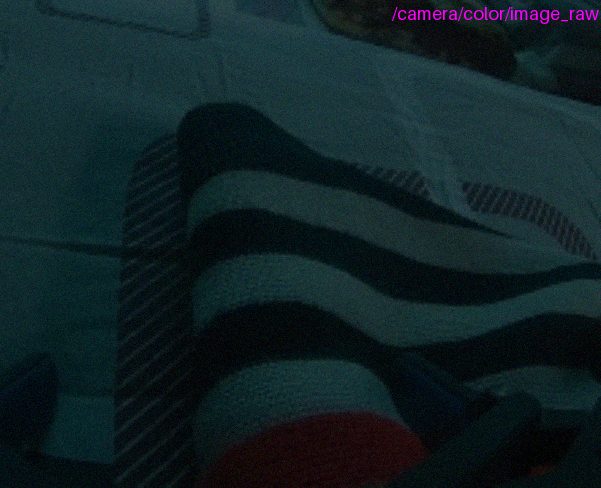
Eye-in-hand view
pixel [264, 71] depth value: 26.8 cm
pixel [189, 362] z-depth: 16.0 cm
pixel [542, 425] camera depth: 9.3 cm
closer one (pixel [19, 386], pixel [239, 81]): pixel [19, 386]
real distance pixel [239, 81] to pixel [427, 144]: 9.9 cm
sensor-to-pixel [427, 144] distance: 26.1 cm
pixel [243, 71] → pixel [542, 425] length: 22.4 cm
